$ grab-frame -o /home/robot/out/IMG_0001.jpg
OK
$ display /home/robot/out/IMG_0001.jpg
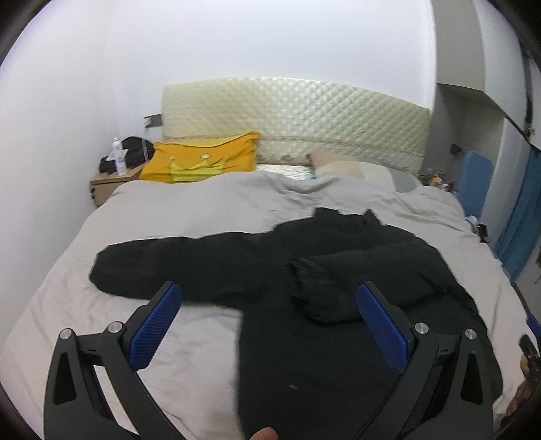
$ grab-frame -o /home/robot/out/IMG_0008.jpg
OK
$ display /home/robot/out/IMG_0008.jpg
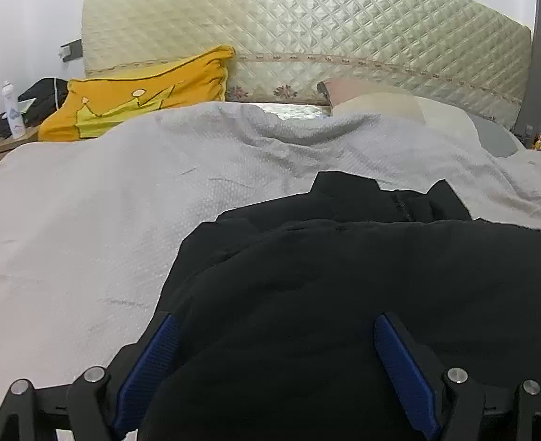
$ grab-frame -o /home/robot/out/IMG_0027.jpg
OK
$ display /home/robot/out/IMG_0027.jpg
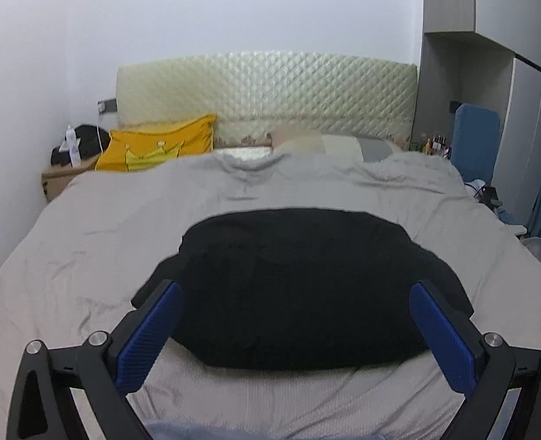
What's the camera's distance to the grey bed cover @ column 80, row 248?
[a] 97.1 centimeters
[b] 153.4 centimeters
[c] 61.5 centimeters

[c] 61.5 centimeters

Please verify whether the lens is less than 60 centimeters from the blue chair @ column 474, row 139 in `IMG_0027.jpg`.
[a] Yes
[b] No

[b] No

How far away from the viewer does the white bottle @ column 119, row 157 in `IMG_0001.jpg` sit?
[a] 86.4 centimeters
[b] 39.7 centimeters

[a] 86.4 centimeters

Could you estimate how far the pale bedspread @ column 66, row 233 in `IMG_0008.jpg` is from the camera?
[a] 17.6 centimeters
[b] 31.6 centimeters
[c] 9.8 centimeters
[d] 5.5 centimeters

[b] 31.6 centimeters

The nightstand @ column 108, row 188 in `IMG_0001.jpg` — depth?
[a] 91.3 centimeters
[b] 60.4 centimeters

[a] 91.3 centimeters

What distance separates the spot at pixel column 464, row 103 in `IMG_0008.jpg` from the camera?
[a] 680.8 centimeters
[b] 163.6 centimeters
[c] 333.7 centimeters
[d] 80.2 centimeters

[d] 80.2 centimeters

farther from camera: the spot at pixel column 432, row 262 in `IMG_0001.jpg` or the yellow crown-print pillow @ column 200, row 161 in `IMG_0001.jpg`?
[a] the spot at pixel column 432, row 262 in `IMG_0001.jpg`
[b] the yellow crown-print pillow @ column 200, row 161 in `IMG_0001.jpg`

[b] the yellow crown-print pillow @ column 200, row 161 in `IMG_0001.jpg`

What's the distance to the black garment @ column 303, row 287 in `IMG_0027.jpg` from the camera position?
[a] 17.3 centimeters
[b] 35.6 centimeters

[b] 35.6 centimeters

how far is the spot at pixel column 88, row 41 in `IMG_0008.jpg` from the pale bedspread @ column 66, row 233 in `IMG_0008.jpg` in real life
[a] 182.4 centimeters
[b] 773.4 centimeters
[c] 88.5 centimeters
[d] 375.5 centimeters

[c] 88.5 centimeters

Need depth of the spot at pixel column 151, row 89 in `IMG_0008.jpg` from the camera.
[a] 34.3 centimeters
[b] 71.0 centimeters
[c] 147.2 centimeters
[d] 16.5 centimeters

[b] 71.0 centimeters

